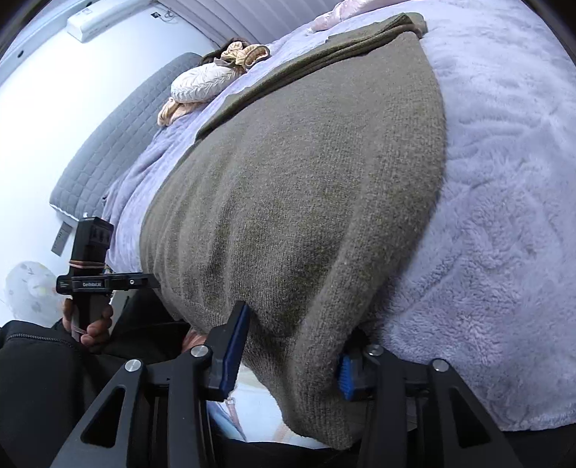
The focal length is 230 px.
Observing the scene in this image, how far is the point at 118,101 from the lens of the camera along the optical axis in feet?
3.58

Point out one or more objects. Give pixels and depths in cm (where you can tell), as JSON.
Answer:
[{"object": "sweater", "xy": [309, 182], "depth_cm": 10.7}, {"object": "grey headboard", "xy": [116, 143], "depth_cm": 103.8}, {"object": "pink garment", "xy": [365, 5]}]

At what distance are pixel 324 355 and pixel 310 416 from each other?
0.03 m

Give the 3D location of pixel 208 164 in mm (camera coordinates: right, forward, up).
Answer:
(-81, 218, 72)

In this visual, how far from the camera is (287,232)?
10.4 centimetres

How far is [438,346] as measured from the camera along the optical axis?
61 millimetres

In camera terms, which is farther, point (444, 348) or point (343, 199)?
point (343, 199)

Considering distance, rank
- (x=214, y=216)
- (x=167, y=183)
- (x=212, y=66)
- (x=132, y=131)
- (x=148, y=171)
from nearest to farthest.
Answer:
(x=214, y=216)
(x=167, y=183)
(x=148, y=171)
(x=212, y=66)
(x=132, y=131)

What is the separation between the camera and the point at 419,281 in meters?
0.07

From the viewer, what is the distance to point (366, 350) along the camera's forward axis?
0.07 metres

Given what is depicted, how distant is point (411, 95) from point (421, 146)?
0.136 feet

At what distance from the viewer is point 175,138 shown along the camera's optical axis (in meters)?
0.88

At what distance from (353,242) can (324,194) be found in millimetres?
28

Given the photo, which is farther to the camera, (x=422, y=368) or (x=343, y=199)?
(x=343, y=199)

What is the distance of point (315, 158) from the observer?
11.2cm

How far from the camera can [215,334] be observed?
85mm

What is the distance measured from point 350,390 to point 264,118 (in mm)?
212

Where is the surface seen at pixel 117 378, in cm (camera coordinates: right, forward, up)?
(-5.8, 4.9, -4.7)
